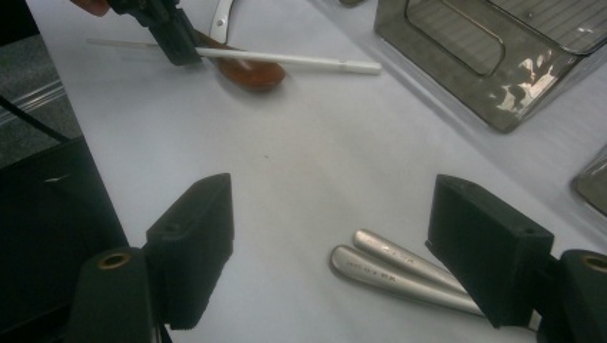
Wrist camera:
Prompt: Is the surface at [574, 210] at less than 9.8 centimeters from the camera? Return a boolean.
Response: False

Prompt: Is the camera closer to the surface at [478, 295] than to the surface at [15, 146]? Return a boolean.
Response: True

Prompt: How far would I have to move to get from the surface at [116, 263] to the surface at [527, 183] in a straight line? I need it in centimeters. Digits only.
Response: 24

Prompt: Give me the depth of the surface at [468, 286]. I need it in centimeters. Digits only.
Response: 8

Prompt: So how far is the surface at [574, 210] from the surface at [478, 295]? I need it in centimeters. Digits only.
Response: 18

Prompt: If I drew a straight line from the surface at [362, 142] to the surface at [15, 146], how long would it be? I need it in centimeters. Digits only.
Response: 117

